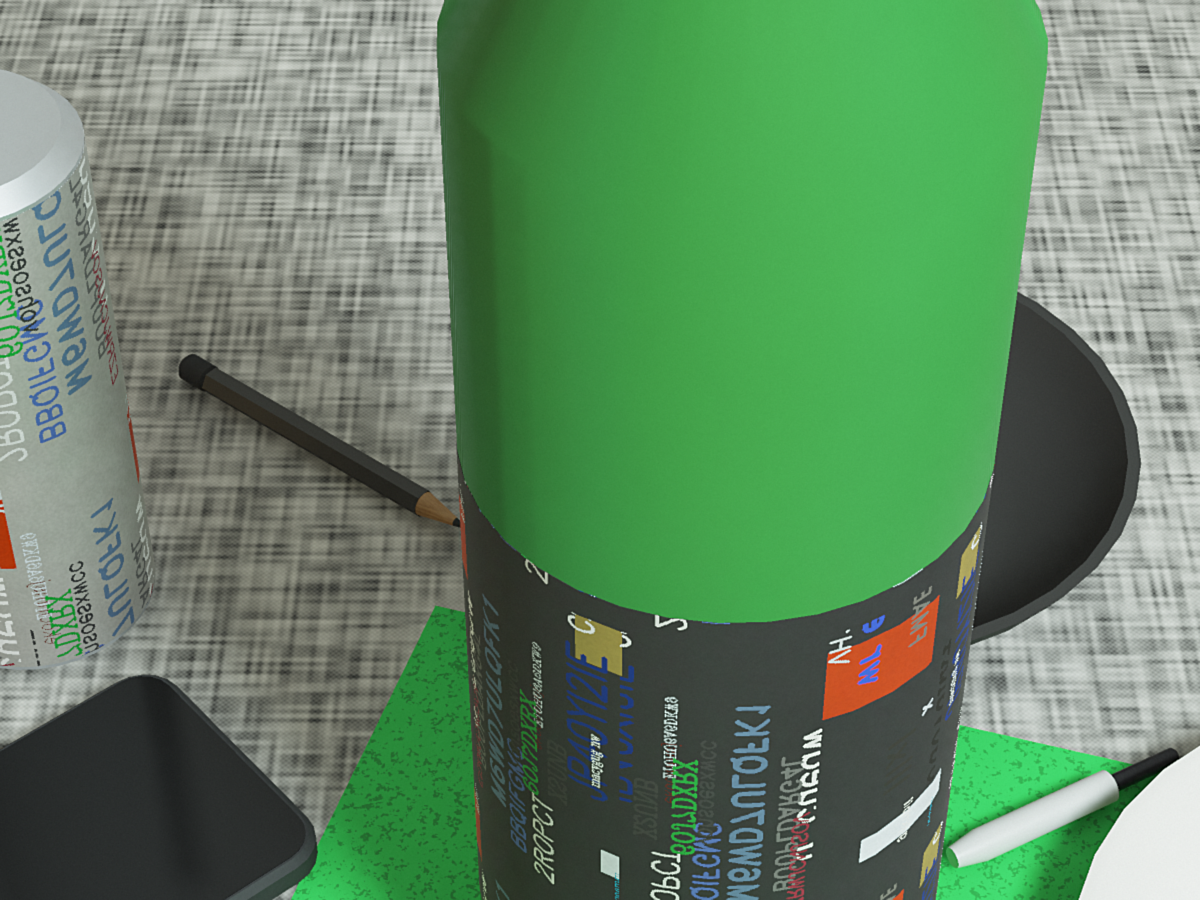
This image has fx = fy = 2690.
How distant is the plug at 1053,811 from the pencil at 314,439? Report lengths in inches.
8.0
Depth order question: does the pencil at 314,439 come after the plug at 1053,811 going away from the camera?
yes
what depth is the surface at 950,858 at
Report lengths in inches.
22.4
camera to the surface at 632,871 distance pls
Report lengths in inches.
17.9
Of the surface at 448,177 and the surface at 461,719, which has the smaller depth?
surface at 448,177
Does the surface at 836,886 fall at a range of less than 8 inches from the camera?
no
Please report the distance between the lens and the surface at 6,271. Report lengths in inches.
20.9
